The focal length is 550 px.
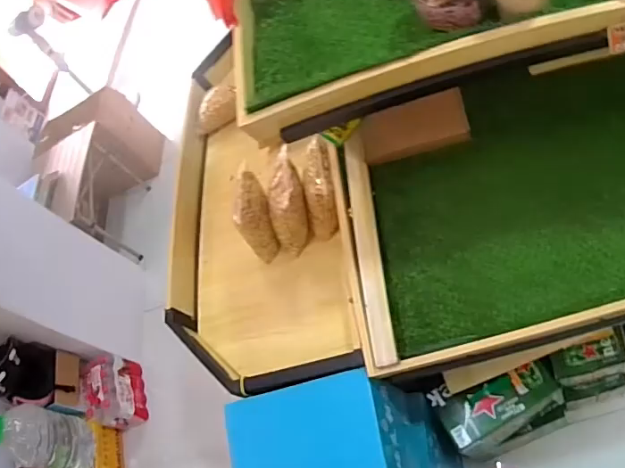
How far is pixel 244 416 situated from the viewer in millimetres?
1103

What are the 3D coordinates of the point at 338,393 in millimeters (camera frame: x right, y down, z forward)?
(43, 310, 1051)

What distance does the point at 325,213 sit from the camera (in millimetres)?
1211

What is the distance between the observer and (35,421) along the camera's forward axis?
1.767 metres

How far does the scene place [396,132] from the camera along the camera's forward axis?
116.3cm

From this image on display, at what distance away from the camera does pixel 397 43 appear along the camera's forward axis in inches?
31.72

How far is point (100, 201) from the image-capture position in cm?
286.2

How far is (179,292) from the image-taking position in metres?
1.410

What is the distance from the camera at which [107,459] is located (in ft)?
6.450

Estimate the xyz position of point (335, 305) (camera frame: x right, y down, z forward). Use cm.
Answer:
(5.1, 16.1, 123.8)

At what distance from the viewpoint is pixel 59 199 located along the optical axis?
7.235ft

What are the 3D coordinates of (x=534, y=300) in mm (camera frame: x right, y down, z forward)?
(418, 127, 976)
